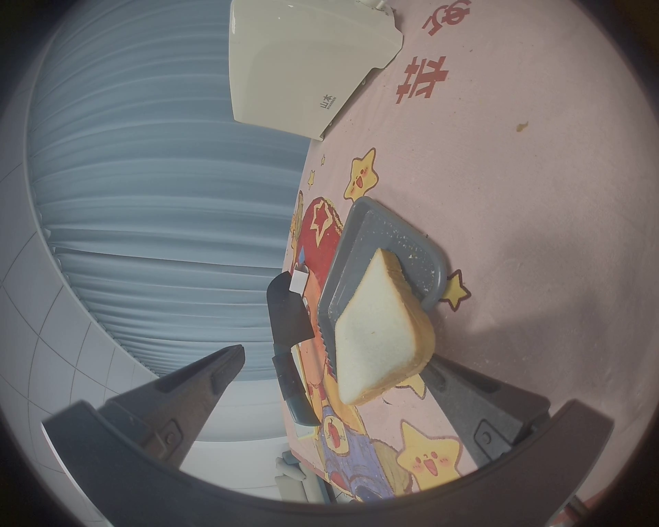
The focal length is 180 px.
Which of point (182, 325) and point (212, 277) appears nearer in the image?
point (212, 277)

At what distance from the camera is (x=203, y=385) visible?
0.190ft

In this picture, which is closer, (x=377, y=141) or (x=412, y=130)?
(x=412, y=130)

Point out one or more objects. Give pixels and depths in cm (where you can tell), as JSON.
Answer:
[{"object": "toaster", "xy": [309, 62]}, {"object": "plate", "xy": [385, 236], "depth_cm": 11.9}, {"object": "bread", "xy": [378, 329], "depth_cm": 9.3}]

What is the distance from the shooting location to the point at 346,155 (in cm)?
19.5

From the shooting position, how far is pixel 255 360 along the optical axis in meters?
2.262

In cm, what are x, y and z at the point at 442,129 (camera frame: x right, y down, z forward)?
(6.7, -8.0, 7.9)

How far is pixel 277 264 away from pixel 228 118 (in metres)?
0.877

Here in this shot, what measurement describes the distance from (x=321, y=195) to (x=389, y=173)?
162 mm

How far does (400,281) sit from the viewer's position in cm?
9.5

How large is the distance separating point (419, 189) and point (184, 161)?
3.309 feet

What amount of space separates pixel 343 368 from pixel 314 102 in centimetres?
29.7

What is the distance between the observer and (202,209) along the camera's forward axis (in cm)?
84.9

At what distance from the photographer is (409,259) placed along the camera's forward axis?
0.098 m

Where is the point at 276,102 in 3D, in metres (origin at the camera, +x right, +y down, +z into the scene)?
(-0.071, -0.214, 0.181)

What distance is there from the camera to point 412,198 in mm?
106

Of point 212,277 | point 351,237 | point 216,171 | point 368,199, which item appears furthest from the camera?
point 212,277

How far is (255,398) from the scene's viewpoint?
9.186 ft
